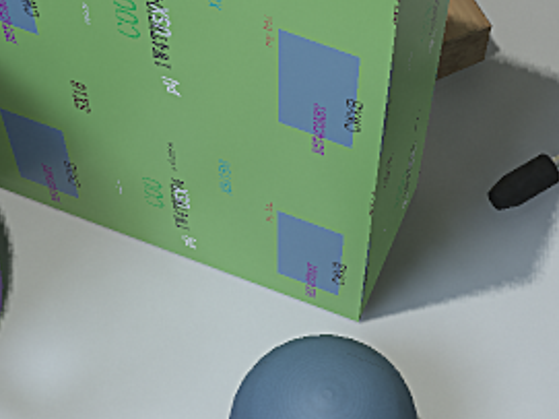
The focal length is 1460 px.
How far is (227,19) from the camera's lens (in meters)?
0.362

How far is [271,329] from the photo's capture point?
0.481 metres

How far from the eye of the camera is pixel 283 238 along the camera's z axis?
451 mm

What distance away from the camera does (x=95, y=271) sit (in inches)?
19.35

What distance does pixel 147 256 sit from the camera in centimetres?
49.4

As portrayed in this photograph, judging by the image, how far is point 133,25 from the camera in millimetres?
383

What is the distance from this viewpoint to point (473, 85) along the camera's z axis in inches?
20.78

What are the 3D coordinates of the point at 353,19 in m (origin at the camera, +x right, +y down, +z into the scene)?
(0.017, -0.044, 0.341)

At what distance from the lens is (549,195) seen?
506 mm

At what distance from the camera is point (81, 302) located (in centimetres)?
48.6

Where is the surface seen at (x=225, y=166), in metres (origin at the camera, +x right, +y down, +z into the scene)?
(-0.016, -0.013, 0.427)
